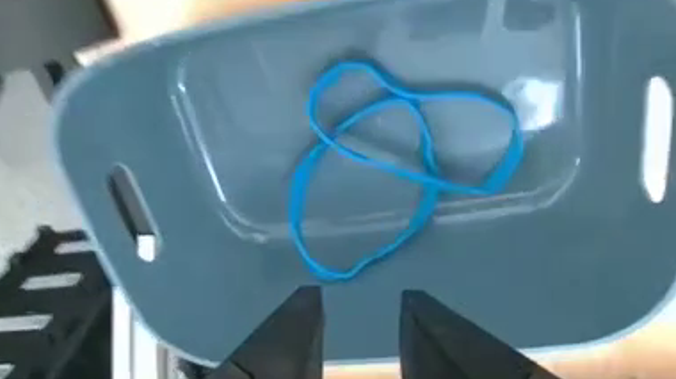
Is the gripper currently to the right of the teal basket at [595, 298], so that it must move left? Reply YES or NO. NO
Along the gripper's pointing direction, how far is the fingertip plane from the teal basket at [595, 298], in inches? Around 2.0 in to go.
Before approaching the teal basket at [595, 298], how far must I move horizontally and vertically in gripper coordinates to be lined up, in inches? You'd move 2.8 in to the right and 1.0 in down.
